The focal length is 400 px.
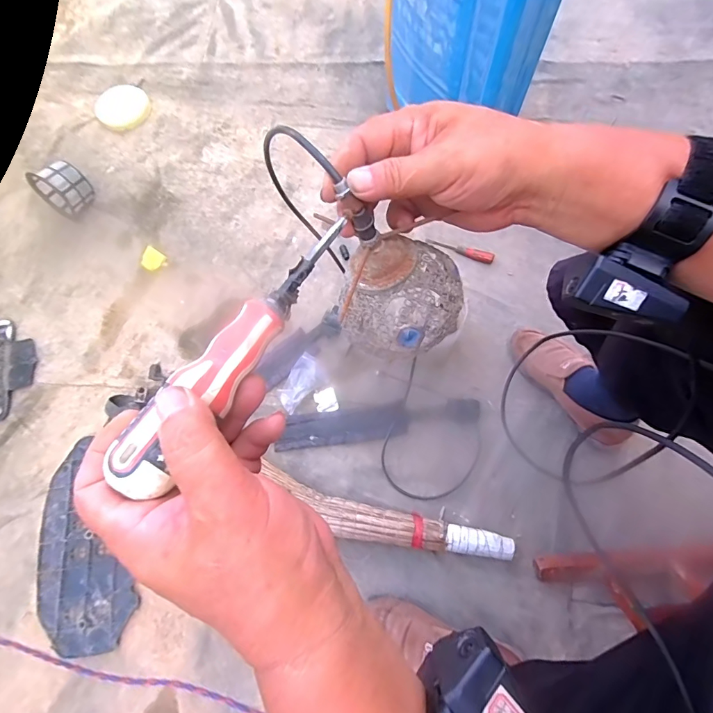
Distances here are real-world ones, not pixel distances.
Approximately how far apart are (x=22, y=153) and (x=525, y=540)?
4.622 feet

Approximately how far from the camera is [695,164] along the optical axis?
8.96 inches

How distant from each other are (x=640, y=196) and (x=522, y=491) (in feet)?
1.878

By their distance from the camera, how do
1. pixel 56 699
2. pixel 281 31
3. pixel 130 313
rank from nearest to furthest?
pixel 56 699 < pixel 130 313 < pixel 281 31

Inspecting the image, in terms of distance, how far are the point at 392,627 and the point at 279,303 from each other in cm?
58.4

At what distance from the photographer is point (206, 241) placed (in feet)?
2.918

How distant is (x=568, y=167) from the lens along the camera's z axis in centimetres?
24.0

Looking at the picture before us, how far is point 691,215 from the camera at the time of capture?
0.230 m

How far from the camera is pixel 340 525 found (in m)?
0.656

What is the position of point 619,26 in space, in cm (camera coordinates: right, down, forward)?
(65.8, -82.5, 100.6)

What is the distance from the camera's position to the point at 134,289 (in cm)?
85.4

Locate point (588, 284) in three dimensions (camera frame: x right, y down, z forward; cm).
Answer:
(14.9, -4.6, 25.8)

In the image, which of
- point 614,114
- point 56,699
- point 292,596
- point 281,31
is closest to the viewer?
point 292,596

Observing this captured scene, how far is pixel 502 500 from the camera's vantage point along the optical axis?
2.280ft

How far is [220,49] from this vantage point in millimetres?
1082

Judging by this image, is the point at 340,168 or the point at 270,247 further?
the point at 270,247

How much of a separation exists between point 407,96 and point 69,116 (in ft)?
2.817

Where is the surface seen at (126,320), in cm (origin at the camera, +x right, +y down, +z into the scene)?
(-47.9, -7.6, 83.8)

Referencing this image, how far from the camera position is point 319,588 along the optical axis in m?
0.174

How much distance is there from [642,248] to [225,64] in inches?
47.17

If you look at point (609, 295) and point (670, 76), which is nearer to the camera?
point (609, 295)

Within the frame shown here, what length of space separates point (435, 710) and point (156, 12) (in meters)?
1.583

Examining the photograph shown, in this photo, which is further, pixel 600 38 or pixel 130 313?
pixel 600 38
